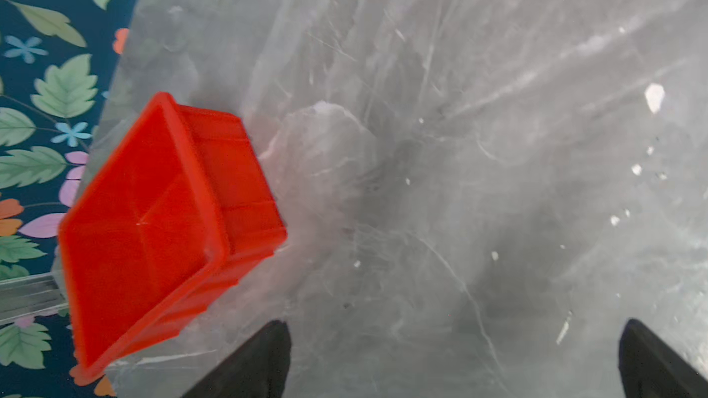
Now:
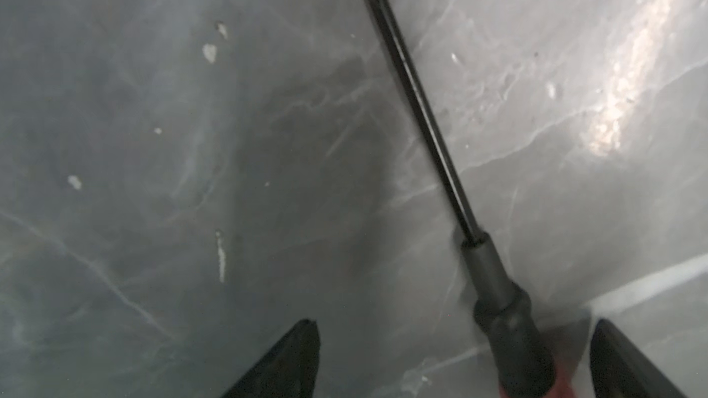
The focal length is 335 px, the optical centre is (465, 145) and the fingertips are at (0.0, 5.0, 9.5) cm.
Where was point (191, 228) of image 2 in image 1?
[554, 303]
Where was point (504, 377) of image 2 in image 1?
out of view
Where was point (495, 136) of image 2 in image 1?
out of view
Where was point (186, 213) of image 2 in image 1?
[555, 294]
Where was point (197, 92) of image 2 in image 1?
[597, 235]
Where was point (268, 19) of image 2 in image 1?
[656, 215]
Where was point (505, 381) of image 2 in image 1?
out of view
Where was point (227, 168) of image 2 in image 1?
[596, 278]
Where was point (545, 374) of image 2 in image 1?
out of view
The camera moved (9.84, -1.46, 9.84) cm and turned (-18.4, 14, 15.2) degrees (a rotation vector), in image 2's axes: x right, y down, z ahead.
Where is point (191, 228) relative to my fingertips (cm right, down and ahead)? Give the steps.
In image 1: (554, 303)
Lens distortion: small
Corrected for the turn = (554, 303) rotated by (18.4, -14, -15.2) degrees = (487, 168)
Shift in x = 487 - 191 = 296 px
Pixels from centre = 487 - 465 = 22 px
Depth = (focal length × move right - pixels from centre × move ahead) / shift = (335 × 9.84 - 22 × 9.84) / 296 = (3296.4 - 216.48) / 296 = 3079.92 / 296 = 10.4 cm
Right of the camera ≈ -8.5 cm
Down from the camera ≈ 2.4 cm
From the fingertips = (right, down, depth) - fingertips = (-8.5, 2.4, 10.4) - (0.0, 5.0, 9.5) = (-8.5, -2.6, 0.9) cm
If I closed now, would that point be between the fingertips? no
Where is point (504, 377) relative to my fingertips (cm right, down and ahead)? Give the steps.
In image 1: out of view, so can't triangulate
Depth by eye ≈ 9.2 cm
Right of the camera ≈ 1.1 cm
Down from the camera ≈ 6.0 cm
From the fingertips = (right, down, depth) - fingertips = (1.1, 6.0, 9.2) - (0.0, 5.0, 9.5) = (1.1, 1.0, -0.3) cm
If I closed now, would that point be between the fingertips? yes
